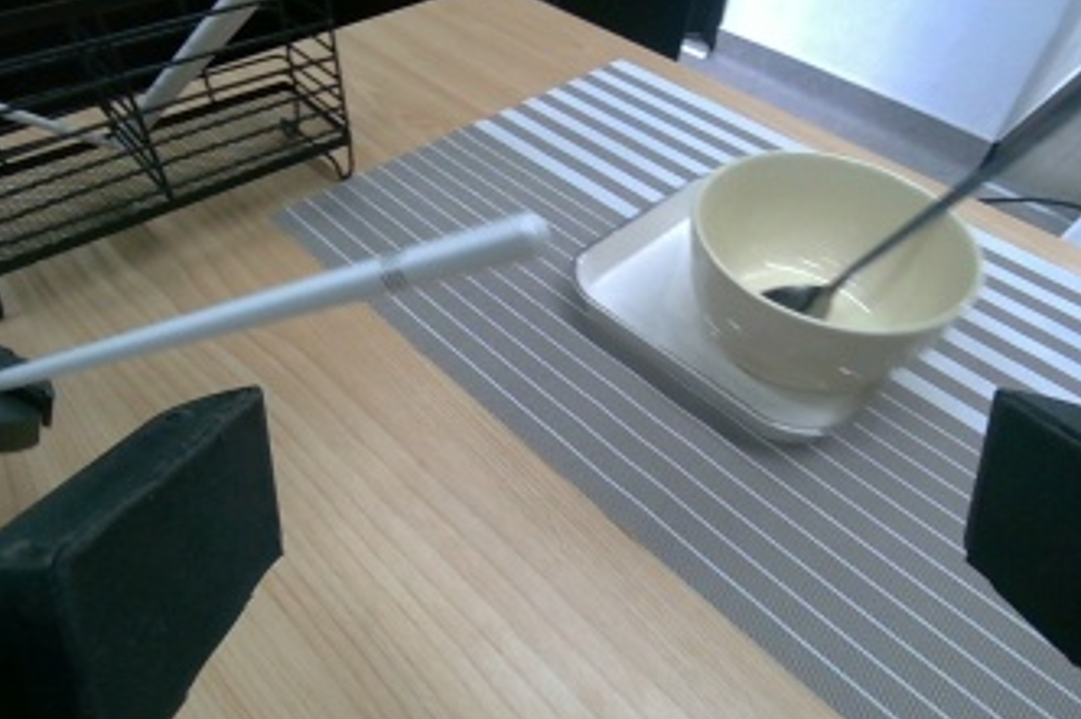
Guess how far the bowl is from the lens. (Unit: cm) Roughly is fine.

34 cm

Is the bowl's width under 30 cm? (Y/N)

Y

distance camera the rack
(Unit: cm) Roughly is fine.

40 cm

